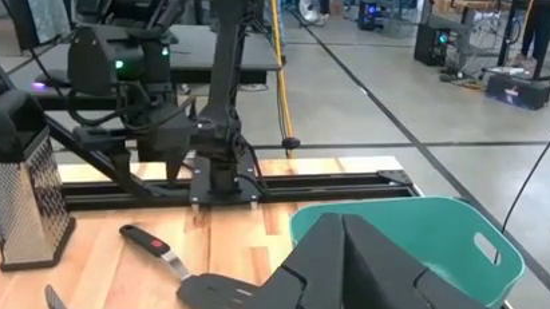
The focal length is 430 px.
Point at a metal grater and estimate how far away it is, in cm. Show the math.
Location: (34, 221)
Edges: (6, 92), (41, 266)
Apparent size = √((41 − 6)² + (266 − 92)²) = 177 px
Physical size ≈ 25.7 cm
Distance = focal length × physical size / apparent size = 430 × 25.7 / 177 = 62.4 cm
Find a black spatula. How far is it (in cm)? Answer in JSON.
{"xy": [212, 293], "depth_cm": 58.3}
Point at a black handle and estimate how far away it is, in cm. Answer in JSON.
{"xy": [131, 233], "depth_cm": 69.3}
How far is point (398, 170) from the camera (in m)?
0.938
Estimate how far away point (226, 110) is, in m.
0.748
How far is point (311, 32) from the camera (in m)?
6.696
